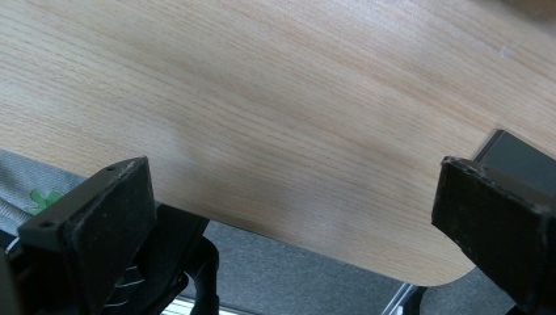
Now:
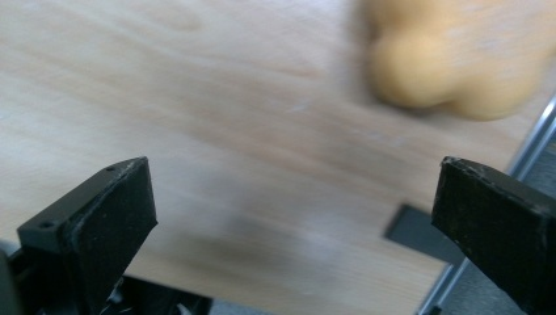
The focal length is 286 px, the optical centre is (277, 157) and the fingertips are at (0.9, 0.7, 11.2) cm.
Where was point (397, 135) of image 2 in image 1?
[504, 45]
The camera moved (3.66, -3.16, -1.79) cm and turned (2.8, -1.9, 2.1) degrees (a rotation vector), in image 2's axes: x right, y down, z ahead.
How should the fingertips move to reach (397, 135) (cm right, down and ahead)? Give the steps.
Match in image 1: (504, 45)
Lens distortion: small
Corrected for the turn = (504, 45) rotated by (-2.8, 1.9, -2.1) degrees = (511, 50)
Disparity in x = 511 - 397 = 114 px
Pixels from centre = 511 - 277 = 234 px
Depth = (focal length × move right - pixels from centre × move ahead) / disparity = (286 × 3.66 - 234 × (-1.79)) / 114 = (1046.76 - (-418.86)) / 114 = 1465.62 / 114 = 12.9 cm
Right of the camera = (x - centre x) × depth / focal length = (397 - 277) × 12.9 / 286 = 5.4 cm
Down from the camera = (y - centre y) × depth / focal length = (135 - 157) × 12.9 / 286 = -1.0 cm
Offset = (right, down, depth) - fingertips = (5.4, -1.0, 12.9) - (0.9, 0.7, 11.2) = (4.5, -1.7, 1.7) cm
Would closing now pinch that exact spot? no
